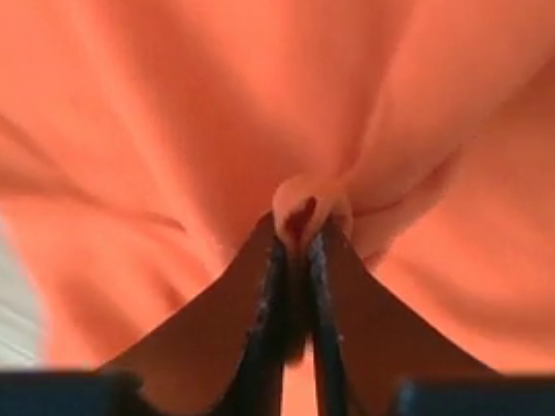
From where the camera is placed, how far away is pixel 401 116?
0.172 metres

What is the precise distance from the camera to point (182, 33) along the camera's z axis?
19.6cm

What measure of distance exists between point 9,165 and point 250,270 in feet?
0.530

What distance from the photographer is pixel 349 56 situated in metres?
0.175

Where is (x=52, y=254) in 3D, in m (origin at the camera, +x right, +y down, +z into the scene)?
(-0.071, 0.014, 0.259)

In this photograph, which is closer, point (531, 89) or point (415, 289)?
point (531, 89)

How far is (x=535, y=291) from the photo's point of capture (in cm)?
18.8

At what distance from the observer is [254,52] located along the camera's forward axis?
7.37 inches

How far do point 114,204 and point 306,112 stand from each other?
79mm

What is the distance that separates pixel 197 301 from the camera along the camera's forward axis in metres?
0.103

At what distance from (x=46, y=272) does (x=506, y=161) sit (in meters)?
0.155

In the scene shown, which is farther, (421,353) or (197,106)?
(197,106)

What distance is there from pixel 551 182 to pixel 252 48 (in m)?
0.075

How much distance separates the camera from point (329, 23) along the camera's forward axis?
0.569 feet

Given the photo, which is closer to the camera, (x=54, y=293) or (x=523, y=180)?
(x=523, y=180)

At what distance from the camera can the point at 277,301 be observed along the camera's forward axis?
120 millimetres

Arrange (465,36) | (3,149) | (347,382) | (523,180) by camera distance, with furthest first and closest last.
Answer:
(3,149)
(523,180)
(465,36)
(347,382)

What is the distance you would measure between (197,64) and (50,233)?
0.088 m

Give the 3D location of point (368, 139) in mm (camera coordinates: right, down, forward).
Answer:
(21, -16, 181)

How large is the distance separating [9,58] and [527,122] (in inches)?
5.95

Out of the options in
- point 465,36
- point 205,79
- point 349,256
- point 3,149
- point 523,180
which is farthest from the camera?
point 3,149

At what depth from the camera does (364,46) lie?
17.2 cm

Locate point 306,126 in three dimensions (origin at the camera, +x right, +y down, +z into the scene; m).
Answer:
(0.007, -0.020, 0.190)
